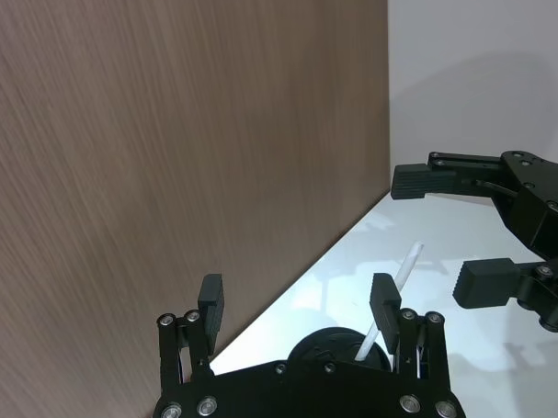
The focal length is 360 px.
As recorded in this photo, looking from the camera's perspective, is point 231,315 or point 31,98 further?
point 231,315

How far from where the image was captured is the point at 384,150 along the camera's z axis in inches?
28.32

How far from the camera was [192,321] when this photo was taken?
0.146 metres

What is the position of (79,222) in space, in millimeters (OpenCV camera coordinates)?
(-161, 11, 291)

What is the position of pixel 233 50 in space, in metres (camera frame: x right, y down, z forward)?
(-0.048, -0.165, 0.379)

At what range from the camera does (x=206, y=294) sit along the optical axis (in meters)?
0.159

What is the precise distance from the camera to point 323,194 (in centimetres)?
57.3

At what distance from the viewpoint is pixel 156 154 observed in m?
0.335

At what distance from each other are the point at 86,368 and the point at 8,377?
0.196ft

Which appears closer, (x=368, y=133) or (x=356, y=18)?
(x=356, y=18)

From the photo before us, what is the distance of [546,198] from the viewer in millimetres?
161

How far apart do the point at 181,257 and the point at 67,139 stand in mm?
158

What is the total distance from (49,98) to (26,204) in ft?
0.255

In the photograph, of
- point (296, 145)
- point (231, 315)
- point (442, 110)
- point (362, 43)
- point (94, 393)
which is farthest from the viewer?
point (442, 110)

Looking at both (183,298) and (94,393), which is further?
(183,298)

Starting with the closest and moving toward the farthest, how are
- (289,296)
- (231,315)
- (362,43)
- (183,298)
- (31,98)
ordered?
(31,98) < (183,298) < (231,315) < (289,296) < (362,43)

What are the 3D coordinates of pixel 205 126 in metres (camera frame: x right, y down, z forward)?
(-0.075, -0.084, 0.371)

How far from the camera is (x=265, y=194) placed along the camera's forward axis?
464mm

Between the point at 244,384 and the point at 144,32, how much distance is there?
29.5cm

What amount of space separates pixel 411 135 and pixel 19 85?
2.058 feet

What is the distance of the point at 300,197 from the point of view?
527mm

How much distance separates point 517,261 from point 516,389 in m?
0.229

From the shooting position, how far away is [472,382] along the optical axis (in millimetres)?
371
